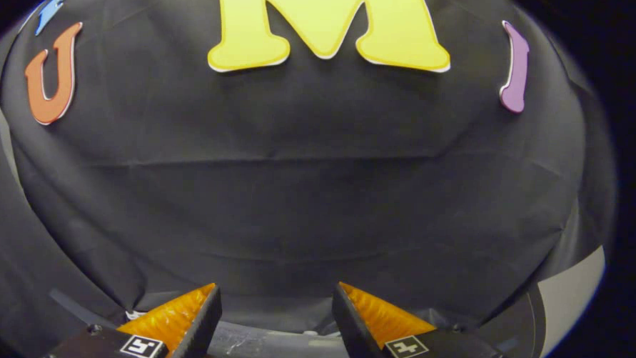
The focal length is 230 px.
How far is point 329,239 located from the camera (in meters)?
0.46

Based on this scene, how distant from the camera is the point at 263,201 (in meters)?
0.41

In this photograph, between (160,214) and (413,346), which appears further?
(160,214)

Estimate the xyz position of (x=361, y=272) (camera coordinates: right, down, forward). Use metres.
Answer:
(0.108, 0.241, 0.483)

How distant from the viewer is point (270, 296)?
0.49 metres

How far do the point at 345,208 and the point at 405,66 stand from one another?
30.6cm

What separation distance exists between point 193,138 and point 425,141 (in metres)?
0.40

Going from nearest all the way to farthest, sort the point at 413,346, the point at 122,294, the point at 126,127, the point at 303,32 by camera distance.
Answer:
the point at 413,346, the point at 303,32, the point at 126,127, the point at 122,294

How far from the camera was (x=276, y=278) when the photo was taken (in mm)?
477

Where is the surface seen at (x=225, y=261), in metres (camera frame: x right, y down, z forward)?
(-0.211, 0.217, 0.469)

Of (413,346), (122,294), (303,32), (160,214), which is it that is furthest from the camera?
(122,294)

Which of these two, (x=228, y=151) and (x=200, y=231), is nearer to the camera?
(x=228, y=151)

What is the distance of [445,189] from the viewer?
418 mm

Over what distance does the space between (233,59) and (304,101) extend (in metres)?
0.13

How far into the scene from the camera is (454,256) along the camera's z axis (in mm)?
465

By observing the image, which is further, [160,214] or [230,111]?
[160,214]

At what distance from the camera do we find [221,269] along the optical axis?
475 mm

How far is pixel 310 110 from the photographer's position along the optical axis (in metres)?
0.34

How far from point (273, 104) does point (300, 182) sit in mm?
157

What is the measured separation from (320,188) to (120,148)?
420mm

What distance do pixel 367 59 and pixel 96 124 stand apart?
54.3cm

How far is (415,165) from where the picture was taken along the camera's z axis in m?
0.39

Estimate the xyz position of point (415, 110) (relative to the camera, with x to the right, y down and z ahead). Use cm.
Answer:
(16.3, -13.1, 34.0)
